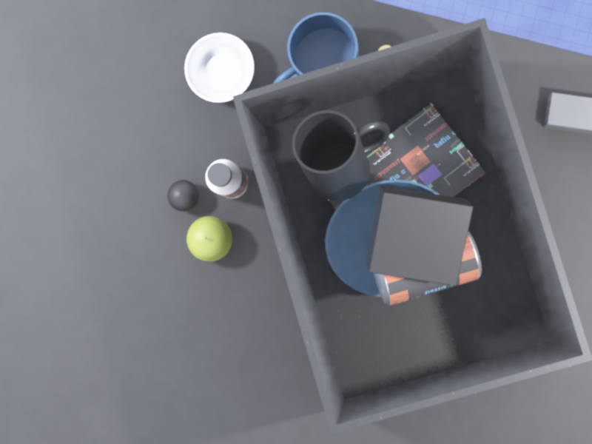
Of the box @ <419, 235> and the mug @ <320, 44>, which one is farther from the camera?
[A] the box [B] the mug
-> [B]
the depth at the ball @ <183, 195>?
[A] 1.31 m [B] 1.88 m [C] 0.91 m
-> [A]
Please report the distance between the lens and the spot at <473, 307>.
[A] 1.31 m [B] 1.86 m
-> [A]
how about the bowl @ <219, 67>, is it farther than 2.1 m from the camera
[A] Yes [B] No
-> [B]
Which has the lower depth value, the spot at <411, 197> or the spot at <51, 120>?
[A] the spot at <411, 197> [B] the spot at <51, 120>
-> [A]
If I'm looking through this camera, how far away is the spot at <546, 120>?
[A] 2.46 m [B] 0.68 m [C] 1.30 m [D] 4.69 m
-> [C]
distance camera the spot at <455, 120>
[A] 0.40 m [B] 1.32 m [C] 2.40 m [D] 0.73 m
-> [B]
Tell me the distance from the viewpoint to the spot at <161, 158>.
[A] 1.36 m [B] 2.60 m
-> [A]
